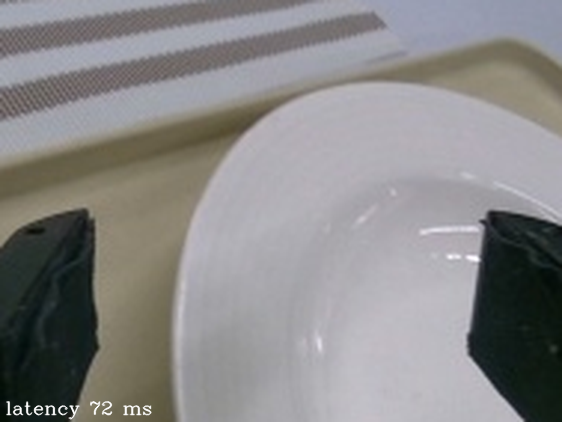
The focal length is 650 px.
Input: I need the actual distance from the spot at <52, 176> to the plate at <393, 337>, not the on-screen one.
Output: 10.7cm
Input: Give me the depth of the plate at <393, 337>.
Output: 19.3cm
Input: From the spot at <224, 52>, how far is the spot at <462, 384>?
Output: 14.2cm
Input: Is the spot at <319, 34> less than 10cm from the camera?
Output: no
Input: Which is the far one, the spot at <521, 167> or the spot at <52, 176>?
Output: the spot at <521, 167>
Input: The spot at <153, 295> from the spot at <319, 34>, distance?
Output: 16.0cm
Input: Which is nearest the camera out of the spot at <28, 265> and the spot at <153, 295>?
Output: the spot at <28, 265>
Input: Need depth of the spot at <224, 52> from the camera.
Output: 24.2cm
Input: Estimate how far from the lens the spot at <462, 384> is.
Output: 19.4cm
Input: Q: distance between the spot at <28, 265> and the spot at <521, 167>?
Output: 18.5cm
